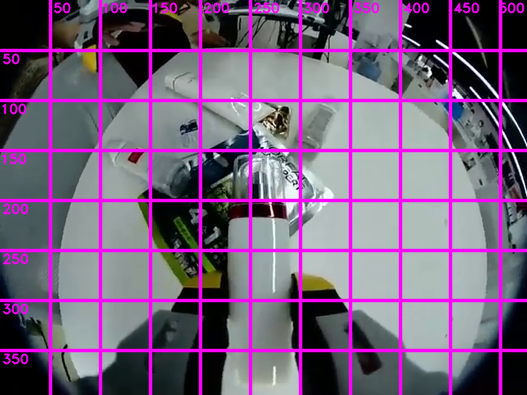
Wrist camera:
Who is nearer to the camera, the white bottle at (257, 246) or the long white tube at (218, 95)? The white bottle, it seems.
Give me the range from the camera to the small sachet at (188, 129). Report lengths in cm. Its depth is about 18.1cm.
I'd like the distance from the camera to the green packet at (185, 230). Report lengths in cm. 13.0cm.
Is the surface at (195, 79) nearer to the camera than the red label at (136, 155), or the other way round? The red label at (136, 155).
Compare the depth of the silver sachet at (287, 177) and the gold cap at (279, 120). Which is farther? It would be the gold cap.
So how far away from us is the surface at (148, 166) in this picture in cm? Looks like 12.2cm.
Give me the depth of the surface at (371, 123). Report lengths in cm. The camera is 24.4cm from the surface at (371, 123).
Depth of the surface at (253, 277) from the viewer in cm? Roughly 8.8cm from the viewpoint.
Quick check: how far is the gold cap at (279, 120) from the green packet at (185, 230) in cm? It comes to 16.7cm.
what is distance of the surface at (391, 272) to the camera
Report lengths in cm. Approximately 13.6cm.
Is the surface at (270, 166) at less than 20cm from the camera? Yes.
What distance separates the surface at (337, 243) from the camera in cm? Roughly 14.5cm.
